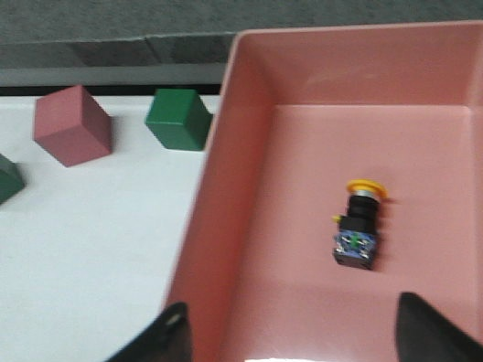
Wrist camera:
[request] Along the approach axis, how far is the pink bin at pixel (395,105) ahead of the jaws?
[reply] 40.1 cm
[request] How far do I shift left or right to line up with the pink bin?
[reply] Right by 10.9 cm
